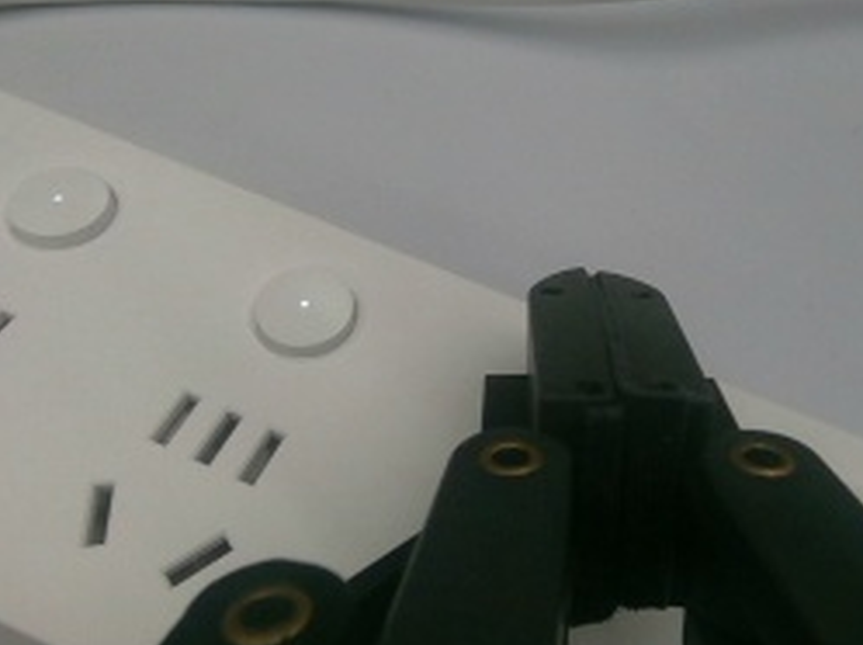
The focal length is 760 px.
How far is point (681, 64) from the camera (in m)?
0.216
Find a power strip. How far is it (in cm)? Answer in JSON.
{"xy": [126, 386], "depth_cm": 10.2}
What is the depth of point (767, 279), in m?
0.172
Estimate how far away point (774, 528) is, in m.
0.061
